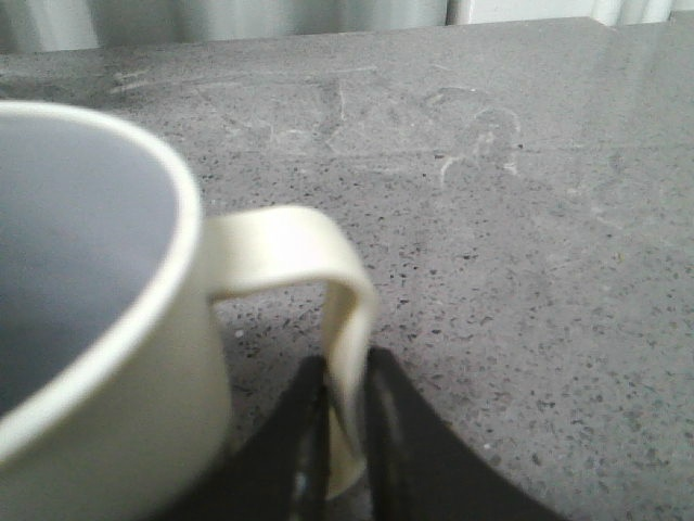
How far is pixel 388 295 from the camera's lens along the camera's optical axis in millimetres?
196

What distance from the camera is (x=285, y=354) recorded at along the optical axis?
0.17 m

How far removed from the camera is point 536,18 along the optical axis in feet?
1.50

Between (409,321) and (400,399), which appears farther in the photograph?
(409,321)

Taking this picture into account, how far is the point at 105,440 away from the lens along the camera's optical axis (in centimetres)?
6.9

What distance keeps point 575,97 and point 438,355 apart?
0.23 meters

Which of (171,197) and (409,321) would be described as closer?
(171,197)

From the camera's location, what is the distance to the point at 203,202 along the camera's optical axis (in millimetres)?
239

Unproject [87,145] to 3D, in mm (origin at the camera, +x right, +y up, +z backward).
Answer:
(-47, 19, -99)

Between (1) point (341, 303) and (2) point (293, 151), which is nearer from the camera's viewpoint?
(1) point (341, 303)

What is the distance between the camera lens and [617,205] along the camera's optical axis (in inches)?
9.58

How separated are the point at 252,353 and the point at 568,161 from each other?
193 mm

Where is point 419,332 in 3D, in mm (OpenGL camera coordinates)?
(26, -29, -182)

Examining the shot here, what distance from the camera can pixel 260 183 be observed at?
0.25m

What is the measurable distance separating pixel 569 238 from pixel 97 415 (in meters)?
0.20

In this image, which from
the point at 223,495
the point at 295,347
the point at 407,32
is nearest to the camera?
the point at 223,495

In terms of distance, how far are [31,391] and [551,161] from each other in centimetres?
24.4

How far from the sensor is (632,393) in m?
0.17

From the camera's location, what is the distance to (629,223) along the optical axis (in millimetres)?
233

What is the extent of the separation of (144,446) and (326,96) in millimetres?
282

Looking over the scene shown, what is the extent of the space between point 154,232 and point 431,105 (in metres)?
0.25

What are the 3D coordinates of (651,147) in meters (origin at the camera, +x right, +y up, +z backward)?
(0.164, 0.054, -0.287)

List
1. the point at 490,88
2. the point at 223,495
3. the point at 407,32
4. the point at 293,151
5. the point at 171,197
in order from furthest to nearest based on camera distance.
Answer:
the point at 407,32, the point at 490,88, the point at 293,151, the point at 171,197, the point at 223,495
